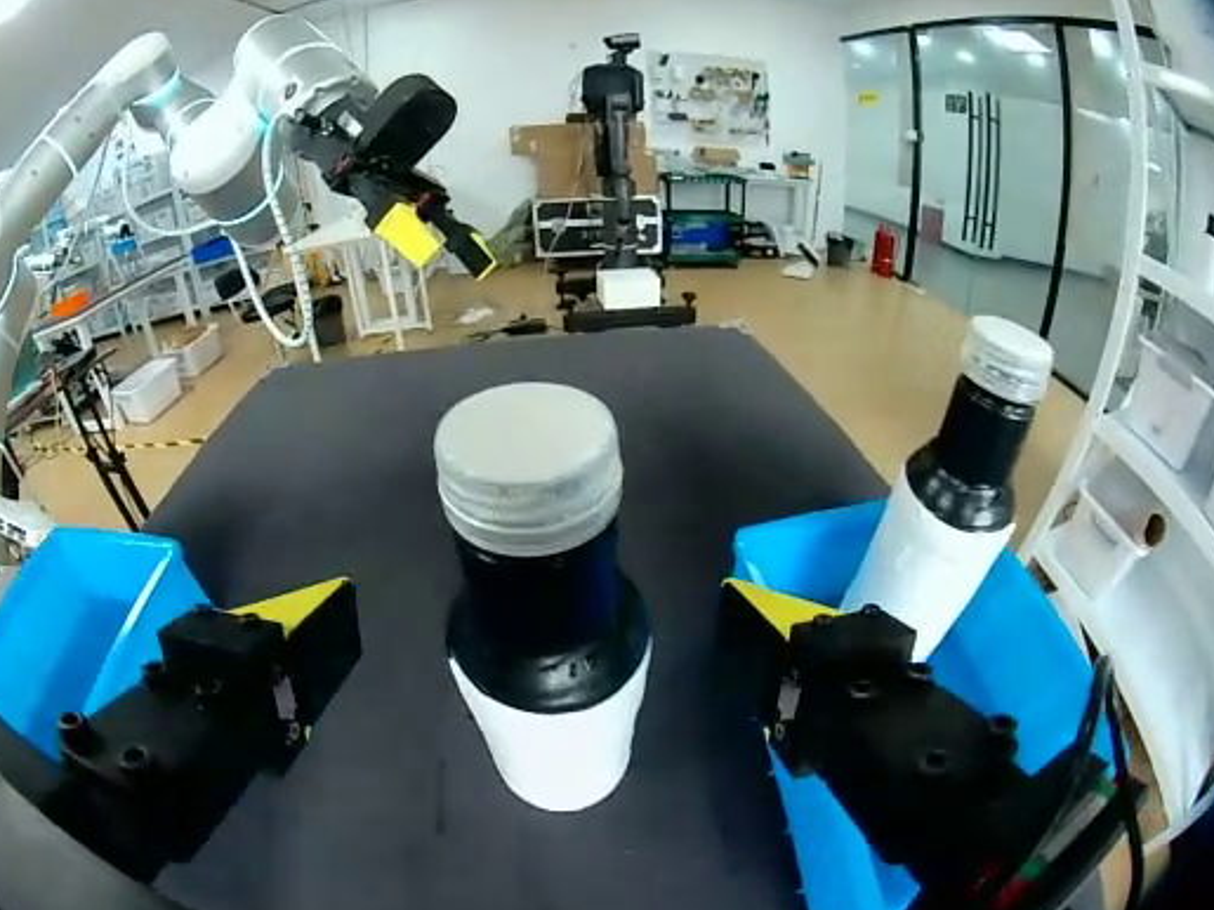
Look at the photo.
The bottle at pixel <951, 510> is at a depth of 14.7 centimetres.
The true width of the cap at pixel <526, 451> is 3.6 centimetres.
